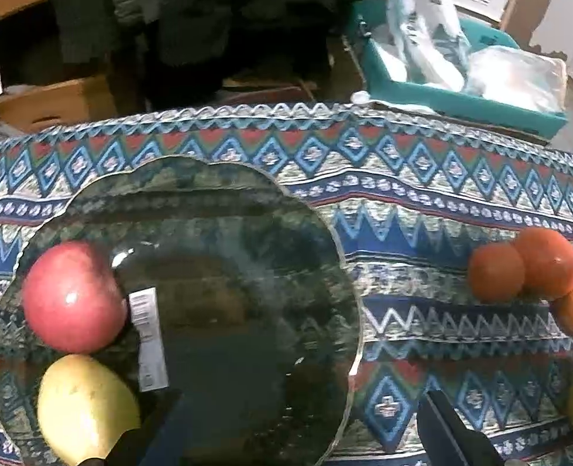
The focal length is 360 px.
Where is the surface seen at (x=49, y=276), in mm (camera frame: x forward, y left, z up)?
(185, 145, -20)

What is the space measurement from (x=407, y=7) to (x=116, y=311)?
515mm

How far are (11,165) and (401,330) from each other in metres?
0.389

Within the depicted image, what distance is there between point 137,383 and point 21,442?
0.309 feet

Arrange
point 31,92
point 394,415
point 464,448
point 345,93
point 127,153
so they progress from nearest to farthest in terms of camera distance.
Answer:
point 464,448, point 394,415, point 127,153, point 345,93, point 31,92

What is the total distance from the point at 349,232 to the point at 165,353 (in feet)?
0.504

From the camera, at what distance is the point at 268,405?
0.672 ft

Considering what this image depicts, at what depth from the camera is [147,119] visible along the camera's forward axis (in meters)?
0.318

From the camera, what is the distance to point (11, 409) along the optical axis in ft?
0.614

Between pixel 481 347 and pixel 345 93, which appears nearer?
pixel 481 347

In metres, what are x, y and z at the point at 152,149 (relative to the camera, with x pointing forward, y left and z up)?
(0.306, 0.121, 0.079)

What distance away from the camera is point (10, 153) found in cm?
29.2

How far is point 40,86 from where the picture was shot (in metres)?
0.627

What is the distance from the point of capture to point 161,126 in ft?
1.034

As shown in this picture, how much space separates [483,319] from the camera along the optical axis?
9.65 inches

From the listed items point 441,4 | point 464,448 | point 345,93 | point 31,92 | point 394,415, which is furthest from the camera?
point 31,92

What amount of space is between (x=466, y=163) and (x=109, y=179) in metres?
0.317

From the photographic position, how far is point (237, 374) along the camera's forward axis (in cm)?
21.6

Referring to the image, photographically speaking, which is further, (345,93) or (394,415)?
(345,93)

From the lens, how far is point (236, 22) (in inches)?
20.73

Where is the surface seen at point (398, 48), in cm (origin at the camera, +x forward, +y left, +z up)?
(48.7, -16.5, 29.3)

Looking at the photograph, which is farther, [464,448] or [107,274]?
[107,274]

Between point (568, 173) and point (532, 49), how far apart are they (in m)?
1.566
